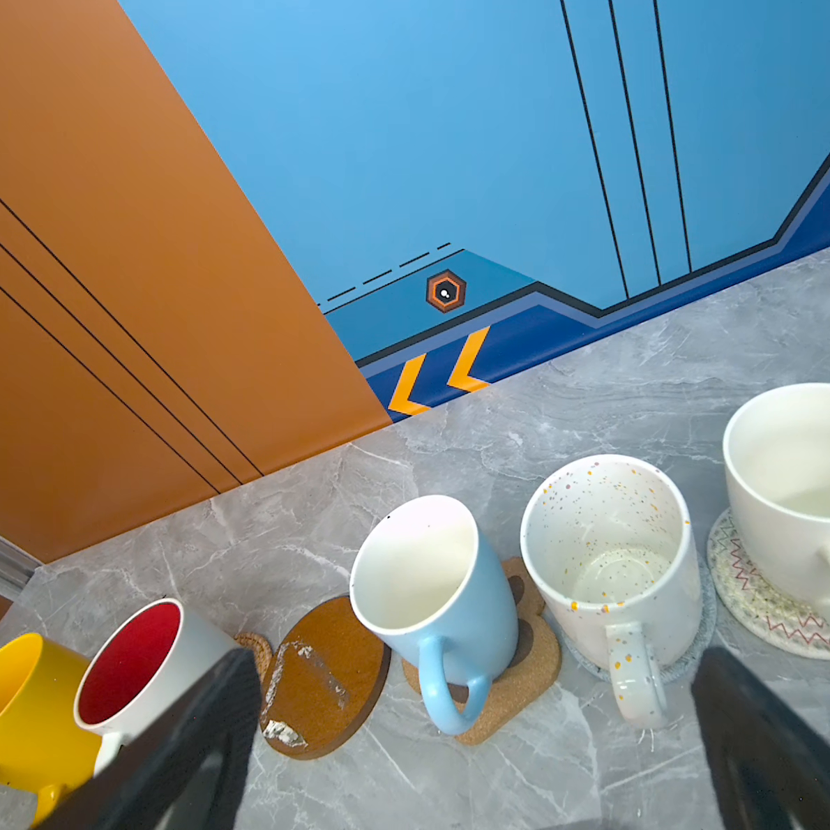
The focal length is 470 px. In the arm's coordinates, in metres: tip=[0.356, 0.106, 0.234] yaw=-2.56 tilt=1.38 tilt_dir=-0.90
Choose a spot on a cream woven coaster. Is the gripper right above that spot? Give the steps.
Cream woven coaster: at (775, 618)
Where the gripper would land: below the picture
Gap right in the picture ≈ 0.095 m
Gap up in the picture ≈ 0.098 m
Picture right, in the arm's axes = (cos(yaw), sin(yaw)) = (cos(-2.56), sin(-2.56)) = (-0.836, -0.549)
Picture up, in the arm's axes = (-sin(yaw), cos(yaw)) = (0.549, -0.836)
Move = gap right × picture right + gap up × picture up = 0.095 × (-0.836, -0.549) + 0.098 × (0.549, -0.836) = (-0.026, -0.134) m
Target = tip + move = (0.356, 0.106) + (-0.026, -0.134) = (0.330, -0.028) m
Length of the move = √((-0.026)² + (-0.134)²) = 0.136 m
Lined up (within 0.02 m)? 0.136 ≥ 0.02, so no
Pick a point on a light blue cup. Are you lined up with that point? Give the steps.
Light blue cup: at (404, 577)
Where the gripper would land: below the picture
Gap right in the picture ≈ -0.116 m
Gap up in the picture ≈ 0.133 m
Picture right, in the arm's axes = (cos(yaw), sin(yaw)) = (cos(-2.56), sin(-2.56)) = (-0.836, -0.549)
Picture up, in the arm's axes = (-sin(yaw), cos(yaw)) = (0.549, -0.836)
Move = gap right × picture right + gap up × picture up = -0.116 × (-0.836, -0.549) + 0.133 × (0.549, -0.836) = (0.170, -0.048) m
Target = tip + move = (0.356, 0.106) + (0.170, -0.048) = (0.526, 0.058) m
Length of the move = √(0.170² + (-0.048)²) = 0.177 m
Lined up (within 0.02 m)? 0.177 ≥ 0.02, so no
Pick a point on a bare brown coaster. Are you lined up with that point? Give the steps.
Bare brown coaster: at (325, 679)
Where the gripper would land: below the picture
Gap right in the picture ≈ -0.217 m
Gap up in the picture ≈ 0.114 m
Picture right, in the arm's axes = (cos(yaw), sin(yaw)) = (cos(-2.56), sin(-2.56)) = (-0.836, -0.549)
Picture up, in the arm's axes = (-sin(yaw), cos(yaw)) = (0.549, -0.836)
Move = gap right × picture right + gap up × picture up = -0.217 × (-0.836, -0.549) + 0.114 × (0.549, -0.836) = (0.244, 0.024) m
Target = tip + move = (0.356, 0.106) + (0.244, 0.024) = (0.600, 0.130) m
Length of the move = √(0.244² + 0.024²) = 0.245 m
Lined up (within 0.02 m)? 0.245 ≥ 0.02, so no
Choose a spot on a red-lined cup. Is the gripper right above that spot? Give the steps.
Red-lined cup: at (148, 647)
Where the gripper would land: below the picture
Gap right in the picture ≈ -0.355 m
Gap up in the picture ≈ 0.139 m
Picture right, in the arm's axes = (cos(yaw), sin(yaw)) = (cos(-2.56), sin(-2.56)) = (-0.836, -0.549)
Picture up, in the arm's axes = (-sin(yaw), cos(yaw)) = (0.549, -0.836)
Move = gap right × picture right + gap up × picture up = -0.355 × (-0.836, -0.549) + 0.139 × (0.549, -0.836) = (0.373, 0.079) m
Target = tip + move = (0.356, 0.106) + (0.373, 0.079) = (0.729, 0.185) m
Length of the move = √(0.373² + 0.079²) = 0.381 m
Lined up (within 0.02 m)? 0.381 ≥ 0.02, so no
